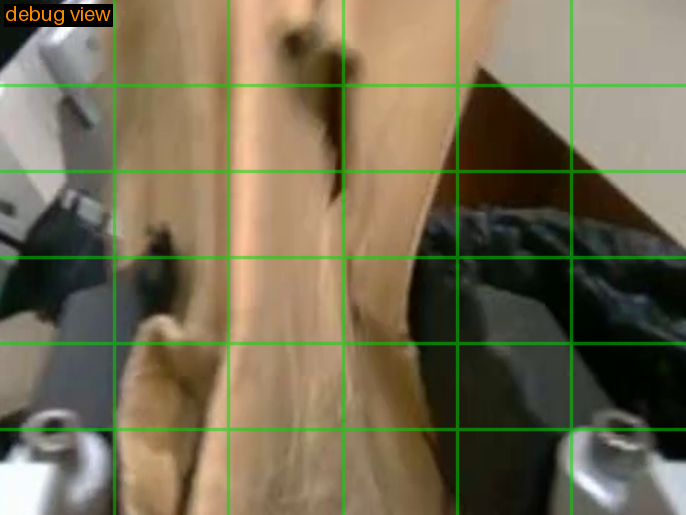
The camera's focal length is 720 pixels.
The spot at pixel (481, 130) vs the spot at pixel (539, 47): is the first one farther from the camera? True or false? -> true
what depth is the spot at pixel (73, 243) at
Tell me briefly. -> Roughly 20 cm.
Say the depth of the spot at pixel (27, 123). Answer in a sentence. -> It's about 20 cm away.
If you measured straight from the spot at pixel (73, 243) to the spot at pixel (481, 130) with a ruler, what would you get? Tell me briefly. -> Around 78 cm.
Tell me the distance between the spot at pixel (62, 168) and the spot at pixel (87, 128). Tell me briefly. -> Around 2 cm.
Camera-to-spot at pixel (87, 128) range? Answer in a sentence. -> It's 22 cm away.
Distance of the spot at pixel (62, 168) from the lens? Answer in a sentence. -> Its depth is about 21 cm.
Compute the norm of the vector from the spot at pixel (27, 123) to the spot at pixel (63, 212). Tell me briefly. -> Straight line: 2 cm.
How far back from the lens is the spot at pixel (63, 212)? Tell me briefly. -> Maybe 20 cm.
